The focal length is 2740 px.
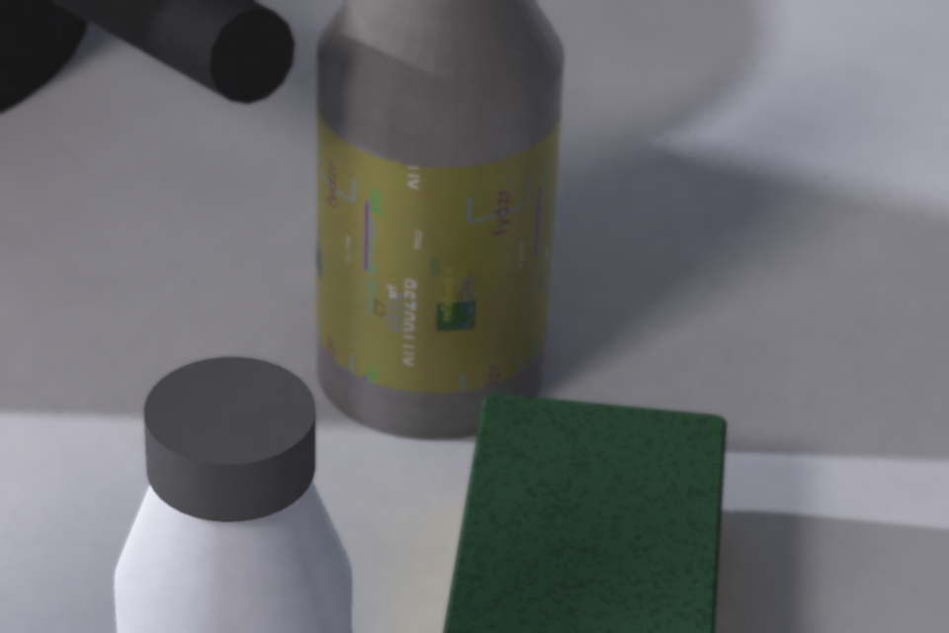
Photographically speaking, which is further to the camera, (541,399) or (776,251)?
(776,251)

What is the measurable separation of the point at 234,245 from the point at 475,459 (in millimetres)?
145

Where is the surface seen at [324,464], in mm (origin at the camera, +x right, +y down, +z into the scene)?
(-37, 36, 669)

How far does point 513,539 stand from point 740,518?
3.19 inches

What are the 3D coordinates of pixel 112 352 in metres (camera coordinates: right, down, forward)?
(-0.093, 0.009, 0.701)

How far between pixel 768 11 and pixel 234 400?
1.332 ft

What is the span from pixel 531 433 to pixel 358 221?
0.066 metres

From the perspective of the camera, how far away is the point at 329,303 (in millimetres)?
670

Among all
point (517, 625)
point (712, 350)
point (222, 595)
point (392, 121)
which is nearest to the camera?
point (222, 595)

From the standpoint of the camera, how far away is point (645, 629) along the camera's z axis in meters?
0.578

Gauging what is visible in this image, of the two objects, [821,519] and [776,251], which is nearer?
[821,519]

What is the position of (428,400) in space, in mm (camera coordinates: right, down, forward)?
(-11, 20, 670)

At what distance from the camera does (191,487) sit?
47.2 cm

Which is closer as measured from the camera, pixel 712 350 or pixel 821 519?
pixel 821 519

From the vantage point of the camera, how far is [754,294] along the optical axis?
731 mm

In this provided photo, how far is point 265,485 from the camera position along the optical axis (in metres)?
0.472

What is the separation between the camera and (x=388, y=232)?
0.642 metres

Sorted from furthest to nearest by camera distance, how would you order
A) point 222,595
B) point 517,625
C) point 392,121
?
point 392,121 > point 517,625 > point 222,595

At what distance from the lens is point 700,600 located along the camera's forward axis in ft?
1.922

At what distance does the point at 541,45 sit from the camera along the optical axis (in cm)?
63.3

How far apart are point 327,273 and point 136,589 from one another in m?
0.187

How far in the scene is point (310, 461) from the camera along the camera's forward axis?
48.1 centimetres

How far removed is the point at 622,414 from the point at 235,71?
0.396ft
